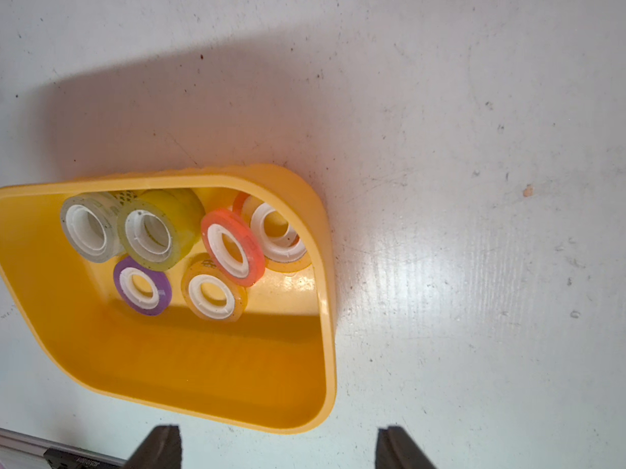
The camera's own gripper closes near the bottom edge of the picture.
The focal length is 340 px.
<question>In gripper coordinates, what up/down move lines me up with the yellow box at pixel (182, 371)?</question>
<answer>Down by 11.7 cm.</answer>
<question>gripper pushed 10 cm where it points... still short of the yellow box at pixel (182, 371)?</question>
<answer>Yes.</answer>
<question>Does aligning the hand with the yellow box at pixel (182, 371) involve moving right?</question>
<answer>No.</answer>
